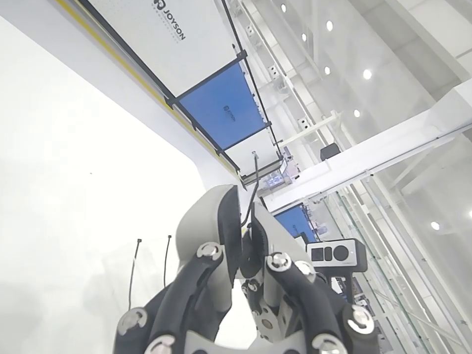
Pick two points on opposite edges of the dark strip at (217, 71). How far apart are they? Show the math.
Actual span ≈ 98.5 cm
Edge pixels: (170, 104), (246, 52)
Apparent span = √((246 − 170)² + (104 − 52)²) = 92 px
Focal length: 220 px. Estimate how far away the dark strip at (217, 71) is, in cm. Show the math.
Depth = focal length × actual span / apparent span = 220 × 98.5 / 92 = 235.5 cm
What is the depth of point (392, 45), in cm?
311.7
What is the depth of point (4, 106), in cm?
25.4
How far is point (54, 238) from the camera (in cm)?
24.7
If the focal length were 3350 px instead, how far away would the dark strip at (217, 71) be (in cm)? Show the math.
Depth = focal length × actual span / apparent span = 3350 × 98.5 / 92 = 3586.7 cm
